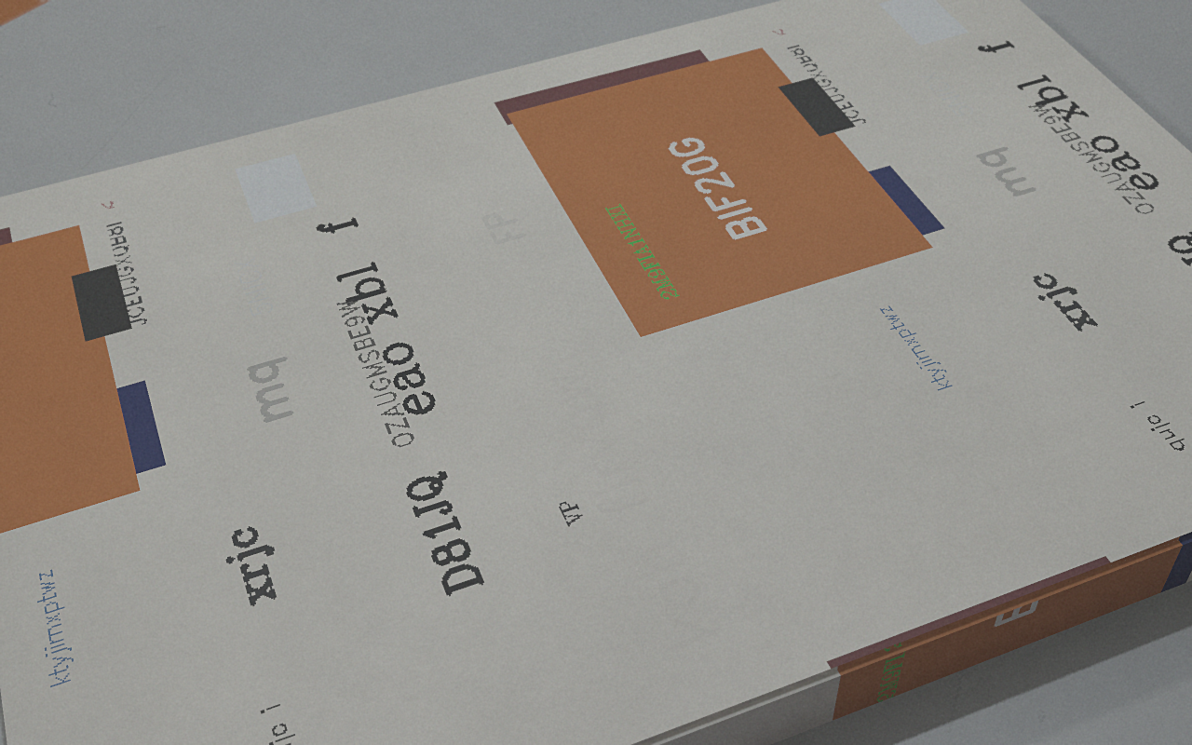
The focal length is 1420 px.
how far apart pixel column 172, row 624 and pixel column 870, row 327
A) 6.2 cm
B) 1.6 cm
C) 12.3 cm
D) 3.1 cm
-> C)
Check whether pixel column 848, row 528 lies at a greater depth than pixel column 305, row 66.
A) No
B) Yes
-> A)
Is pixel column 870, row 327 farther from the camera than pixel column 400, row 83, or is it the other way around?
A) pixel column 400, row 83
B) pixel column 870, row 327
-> A)
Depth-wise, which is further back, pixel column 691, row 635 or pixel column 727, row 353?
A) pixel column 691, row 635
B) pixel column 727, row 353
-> B)
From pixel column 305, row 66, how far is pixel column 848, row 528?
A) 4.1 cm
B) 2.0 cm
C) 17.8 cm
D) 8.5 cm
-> C)
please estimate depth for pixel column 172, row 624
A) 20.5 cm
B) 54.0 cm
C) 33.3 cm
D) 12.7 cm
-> A)
